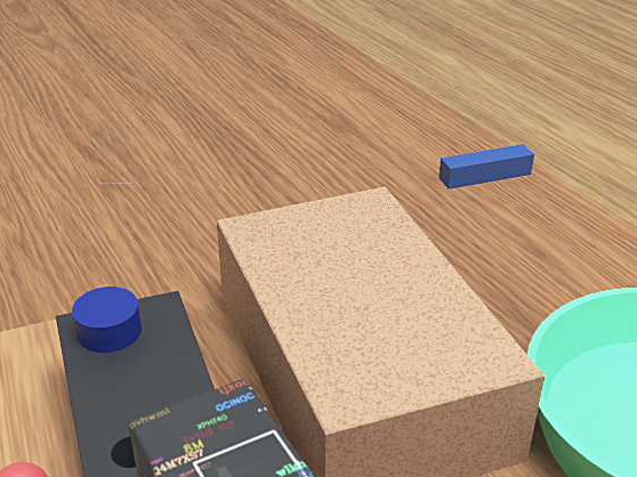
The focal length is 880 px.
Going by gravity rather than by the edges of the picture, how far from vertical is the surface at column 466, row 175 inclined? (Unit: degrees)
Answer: 0 degrees.
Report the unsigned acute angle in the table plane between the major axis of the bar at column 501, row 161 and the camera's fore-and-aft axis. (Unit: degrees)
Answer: 72 degrees.
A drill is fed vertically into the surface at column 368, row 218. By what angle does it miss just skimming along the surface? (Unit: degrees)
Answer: 90 degrees.
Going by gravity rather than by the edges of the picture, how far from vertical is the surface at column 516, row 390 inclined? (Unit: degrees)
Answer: 0 degrees.
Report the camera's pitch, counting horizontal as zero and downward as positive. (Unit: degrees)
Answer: 34 degrees.
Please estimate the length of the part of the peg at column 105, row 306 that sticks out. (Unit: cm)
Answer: 1.6 cm.
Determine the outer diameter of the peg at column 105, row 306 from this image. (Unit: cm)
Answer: 3.2 cm.
